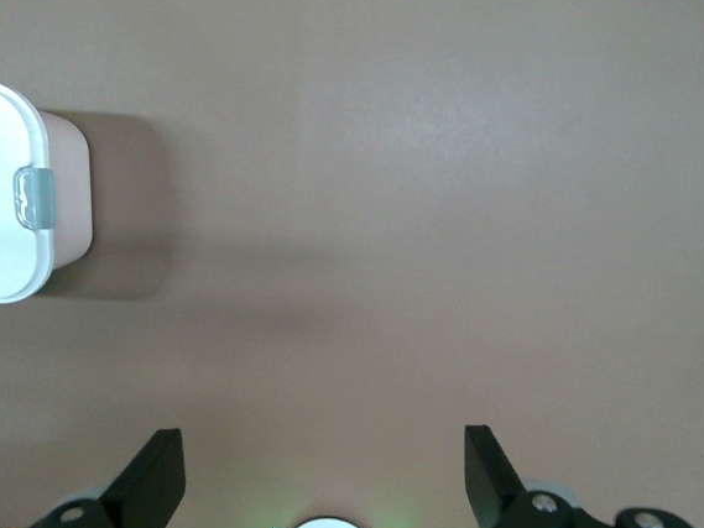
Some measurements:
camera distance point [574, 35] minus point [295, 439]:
-11.9 centimetres.
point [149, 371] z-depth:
70.6 centimetres.
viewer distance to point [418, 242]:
65.8 centimetres.
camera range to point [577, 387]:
69.3 centimetres.
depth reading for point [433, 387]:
69.9 centimetres.
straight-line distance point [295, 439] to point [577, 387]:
42.4 centimetres.
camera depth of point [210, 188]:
65.2 centimetres.
